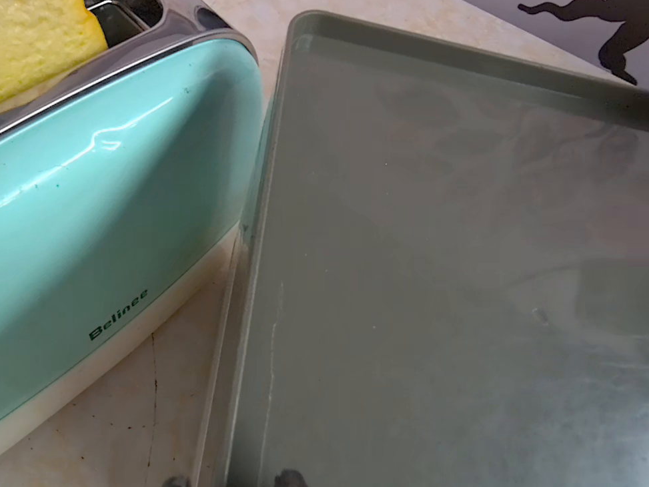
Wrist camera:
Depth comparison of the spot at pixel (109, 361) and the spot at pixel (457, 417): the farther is the spot at pixel (109, 361).
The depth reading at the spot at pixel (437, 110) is 182 mm.
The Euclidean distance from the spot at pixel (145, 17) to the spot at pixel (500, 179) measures 166 mm.
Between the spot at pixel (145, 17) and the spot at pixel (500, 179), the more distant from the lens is the spot at pixel (145, 17).
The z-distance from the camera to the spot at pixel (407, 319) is 131 mm.
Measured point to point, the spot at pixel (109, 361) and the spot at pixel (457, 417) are 229 mm apart.
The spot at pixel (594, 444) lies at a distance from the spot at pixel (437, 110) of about 111 mm.
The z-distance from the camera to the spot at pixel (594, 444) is 128 mm.
